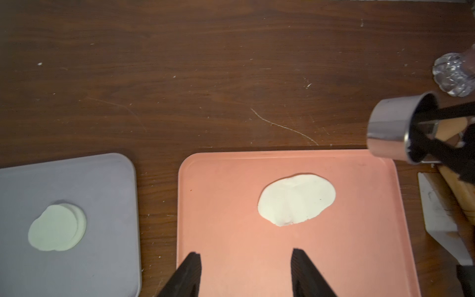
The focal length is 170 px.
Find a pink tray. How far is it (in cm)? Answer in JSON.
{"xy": [355, 242], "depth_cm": 27.9}
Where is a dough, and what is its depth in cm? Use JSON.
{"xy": [294, 199], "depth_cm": 28.4}
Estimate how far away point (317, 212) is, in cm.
28.3
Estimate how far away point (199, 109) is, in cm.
30.6
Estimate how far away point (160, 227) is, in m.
0.26
